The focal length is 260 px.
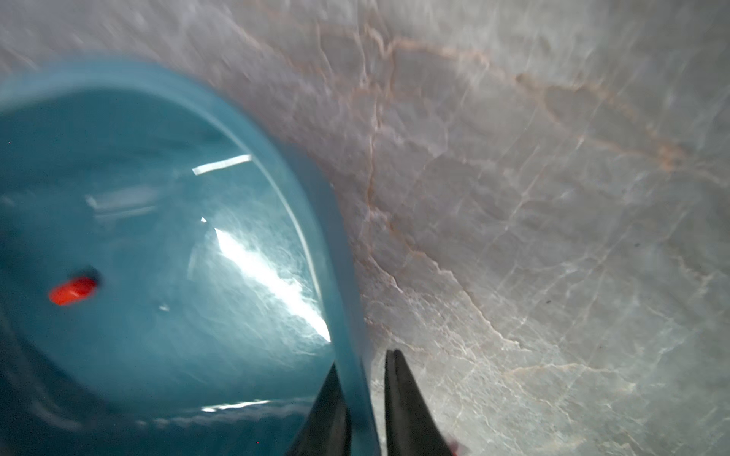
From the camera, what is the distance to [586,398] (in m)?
0.134

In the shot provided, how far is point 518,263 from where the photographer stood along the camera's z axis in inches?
4.81

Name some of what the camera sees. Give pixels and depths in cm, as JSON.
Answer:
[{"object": "storage box", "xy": [158, 198], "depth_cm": 12.4}]

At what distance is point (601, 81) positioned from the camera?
0.339 feet

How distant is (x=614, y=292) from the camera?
12.1 cm

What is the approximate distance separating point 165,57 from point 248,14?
43 mm

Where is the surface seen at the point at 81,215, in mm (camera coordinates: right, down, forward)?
(-143, -3, 128)

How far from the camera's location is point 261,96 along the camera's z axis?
116 mm

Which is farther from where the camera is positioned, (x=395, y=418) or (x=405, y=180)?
(x=405, y=180)

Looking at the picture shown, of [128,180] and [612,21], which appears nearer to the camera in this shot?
[612,21]

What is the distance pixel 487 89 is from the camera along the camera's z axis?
0.353ft

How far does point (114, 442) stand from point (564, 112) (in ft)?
0.988

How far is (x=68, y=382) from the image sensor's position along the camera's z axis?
0.157 metres

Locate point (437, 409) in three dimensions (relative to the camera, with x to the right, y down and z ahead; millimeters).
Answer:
(40, 97, 143)

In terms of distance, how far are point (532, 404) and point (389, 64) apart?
17.6 centimetres

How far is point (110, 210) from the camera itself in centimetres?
12.7

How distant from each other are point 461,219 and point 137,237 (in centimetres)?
16.2

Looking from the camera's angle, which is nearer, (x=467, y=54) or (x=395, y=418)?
(x=395, y=418)
